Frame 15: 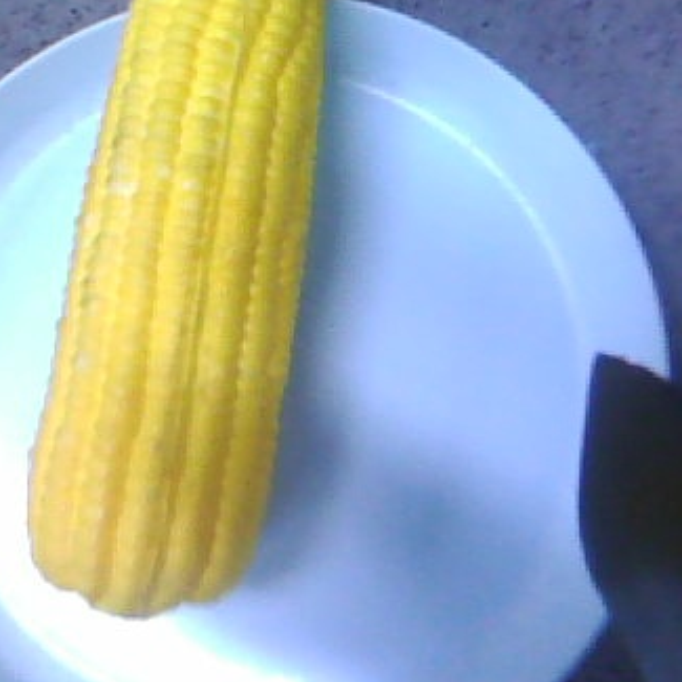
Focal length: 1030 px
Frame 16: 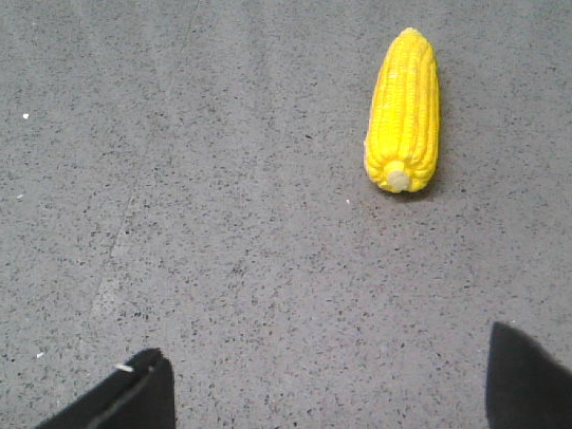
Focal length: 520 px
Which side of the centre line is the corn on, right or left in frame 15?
Left

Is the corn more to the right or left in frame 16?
Right

